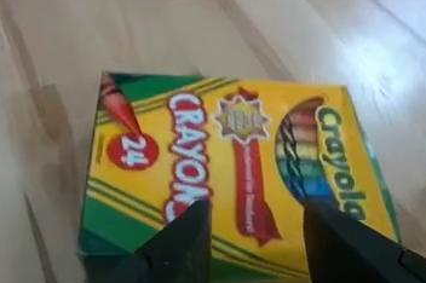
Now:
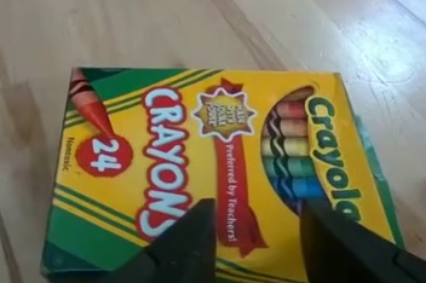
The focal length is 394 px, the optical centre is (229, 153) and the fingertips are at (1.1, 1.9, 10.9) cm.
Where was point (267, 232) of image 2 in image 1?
[282, 226]
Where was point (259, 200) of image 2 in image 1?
[274, 196]
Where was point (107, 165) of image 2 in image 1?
[135, 159]
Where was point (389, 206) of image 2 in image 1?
[391, 209]
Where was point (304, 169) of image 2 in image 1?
[314, 171]
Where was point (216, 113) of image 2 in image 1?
[234, 117]
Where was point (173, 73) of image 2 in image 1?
[194, 80]
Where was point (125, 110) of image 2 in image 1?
[151, 112]
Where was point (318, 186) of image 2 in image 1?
[327, 187]
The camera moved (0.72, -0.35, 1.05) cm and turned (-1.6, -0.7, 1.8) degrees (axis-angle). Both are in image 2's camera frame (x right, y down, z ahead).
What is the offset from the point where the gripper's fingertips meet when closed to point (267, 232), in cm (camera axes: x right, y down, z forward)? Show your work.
Same point in image 1: (282, 226)
Lens distortion: small
With the camera's turn undone = (282, 226) rotated by (1.6, 0.7, -1.8) degrees = (289, 213)
Shift in x = 289 - 267 = 22 px
Pixels from centre = 289 - 229 = 60 px
Depth = (focal length * move right - pixels from centre * move ahead) / shift = (394 * 0.72 - 60 * 1.05) / 22 = (283.68 - 63) / 22 = 220.68 / 22 = 10.0 cm
Right of the camera = (x - centre x) * depth / focal length = (267 - 229) * 10.0 / 394 = 1.0 cm
Down from the camera = (y - centre y) * depth / focal length = (232 - 153) * 10.0 / 394 = 2.0 cm
Offset = (right, down, depth) - fingertips = (1.0, 2.0, 10.0) - (1.1, 1.9, 10.9) = (-0.1, 0.1, -0.9) cm
Between the fingers? yes
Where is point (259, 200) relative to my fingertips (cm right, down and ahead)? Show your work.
Same point in image 1: (274, 196)
Lens distortion: small
With the camera's turn undone = (274, 196) rotated by (1.6, 0.7, -1.8) degrees = (280, 183)
Shift in x = 280 - 259 = 21 px
Pixels from centre = 280 - 229 = 51 px
Depth = (focal length * move right - pixels from centre * move ahead) / shift = (394 * 0.72 - 51 * 1.05) / 21 = (283.68 - 53.55) / 21 = 230.13 / 21 = 11.0 cm
Right of the camera = (x - centre x) * depth / focal length = (259 - 229) * 11.0 / 394 = 0.8 cm
Down from the camera = (y - centre y) * depth / focal length = (200 - 153) * 11.0 / 394 = 1.3 cm
Offset = (right, down, depth) - fingertips = (0.8, 1.3, 11.0) - (1.1, 1.9, 10.9) = (-0.3, -0.6, 0.1) cm
Between the fingers? yes
